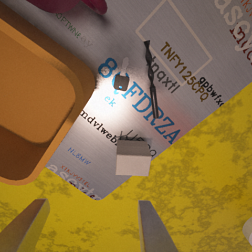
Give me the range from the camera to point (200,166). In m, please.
Point (200,166) sits about 0.273 m away.
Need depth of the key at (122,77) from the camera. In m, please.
Its depth is about 0.207 m.
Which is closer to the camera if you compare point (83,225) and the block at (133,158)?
The block at (133,158) is the nearer one.
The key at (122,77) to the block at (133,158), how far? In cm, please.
Around 10.5 cm, point to point.
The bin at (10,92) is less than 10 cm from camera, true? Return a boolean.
false
